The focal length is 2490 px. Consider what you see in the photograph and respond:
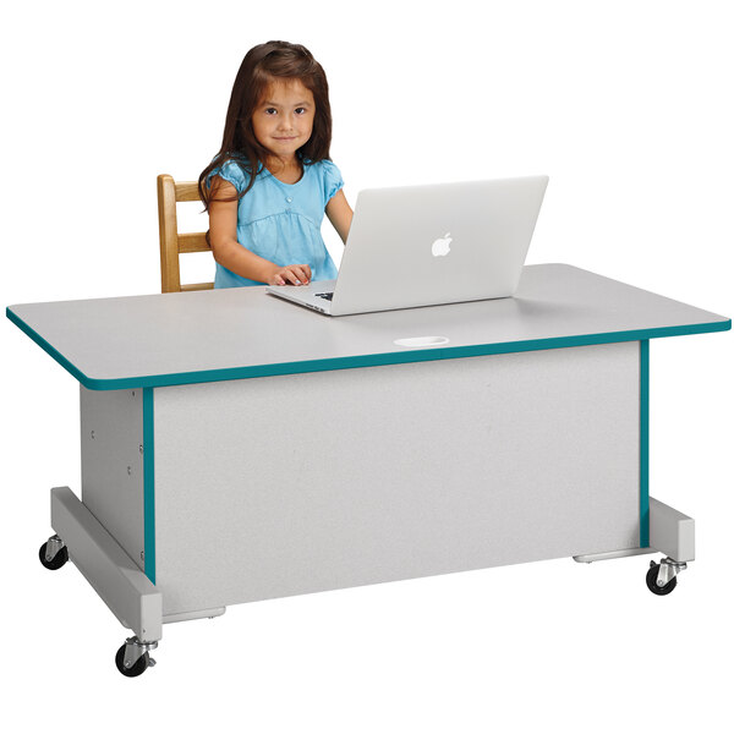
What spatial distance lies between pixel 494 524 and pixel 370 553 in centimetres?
37

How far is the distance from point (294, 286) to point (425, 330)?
2.55ft

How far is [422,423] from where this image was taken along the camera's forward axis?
6282 mm

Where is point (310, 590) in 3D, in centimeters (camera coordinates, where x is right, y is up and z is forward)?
(-14, -56, 627)

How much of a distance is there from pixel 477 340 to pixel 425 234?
0.40m

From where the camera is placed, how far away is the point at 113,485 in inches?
251

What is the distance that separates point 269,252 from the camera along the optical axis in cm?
753

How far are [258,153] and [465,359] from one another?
1407 mm

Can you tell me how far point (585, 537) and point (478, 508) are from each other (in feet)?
1.24

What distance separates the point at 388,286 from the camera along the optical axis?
658 cm

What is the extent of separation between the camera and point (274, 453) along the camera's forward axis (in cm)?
609

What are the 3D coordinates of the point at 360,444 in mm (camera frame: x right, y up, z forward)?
(-17, -193, 6205)

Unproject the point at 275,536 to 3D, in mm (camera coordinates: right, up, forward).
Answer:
(-226, -419, 6166)

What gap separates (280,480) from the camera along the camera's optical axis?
6122 millimetres

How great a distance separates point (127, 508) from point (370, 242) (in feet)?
3.00

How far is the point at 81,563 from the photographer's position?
262 inches

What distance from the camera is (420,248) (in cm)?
651

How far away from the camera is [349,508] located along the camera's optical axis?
20.5ft
